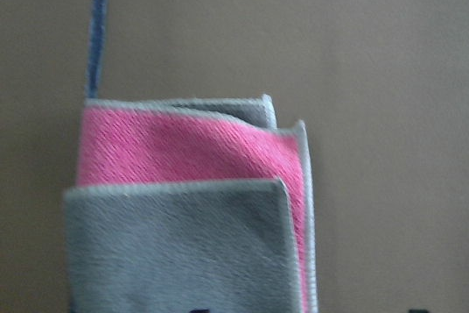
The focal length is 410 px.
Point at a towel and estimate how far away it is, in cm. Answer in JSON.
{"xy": [178, 247], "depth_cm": 21.4}
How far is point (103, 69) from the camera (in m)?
0.245
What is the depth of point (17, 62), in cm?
24.2
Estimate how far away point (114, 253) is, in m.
0.207
